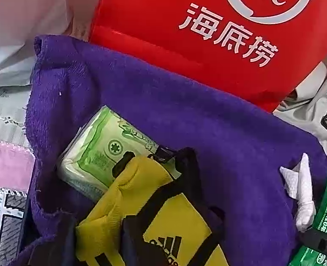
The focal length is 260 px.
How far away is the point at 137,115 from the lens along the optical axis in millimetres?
221

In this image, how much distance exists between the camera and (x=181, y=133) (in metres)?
0.236

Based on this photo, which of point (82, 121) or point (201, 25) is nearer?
point (82, 121)

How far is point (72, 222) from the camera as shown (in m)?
0.101

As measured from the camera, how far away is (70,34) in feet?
0.699

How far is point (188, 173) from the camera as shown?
168 millimetres

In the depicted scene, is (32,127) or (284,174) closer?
(32,127)

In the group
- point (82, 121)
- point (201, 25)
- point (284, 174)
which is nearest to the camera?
point (82, 121)

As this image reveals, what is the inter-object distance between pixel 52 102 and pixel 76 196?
6.2cm

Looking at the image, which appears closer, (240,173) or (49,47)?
(49,47)

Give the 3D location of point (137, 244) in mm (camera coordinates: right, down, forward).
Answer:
(-8, 42, 93)

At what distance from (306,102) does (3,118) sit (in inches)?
13.87

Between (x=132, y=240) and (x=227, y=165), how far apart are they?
0.169 metres

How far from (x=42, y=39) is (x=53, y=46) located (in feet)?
0.033

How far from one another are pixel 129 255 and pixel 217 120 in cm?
19.3

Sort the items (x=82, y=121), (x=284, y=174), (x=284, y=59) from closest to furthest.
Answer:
(x=82, y=121) < (x=284, y=59) < (x=284, y=174)

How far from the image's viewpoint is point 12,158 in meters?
0.153

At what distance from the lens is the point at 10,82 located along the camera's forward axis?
16.8 cm

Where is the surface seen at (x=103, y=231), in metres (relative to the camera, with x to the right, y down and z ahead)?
(-0.024, 0.042, 0.102)

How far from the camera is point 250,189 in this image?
24.5cm

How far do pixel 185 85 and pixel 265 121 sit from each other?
107mm

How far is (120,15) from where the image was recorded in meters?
0.194

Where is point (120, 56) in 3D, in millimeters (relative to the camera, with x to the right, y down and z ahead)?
(-34, -64, 209)
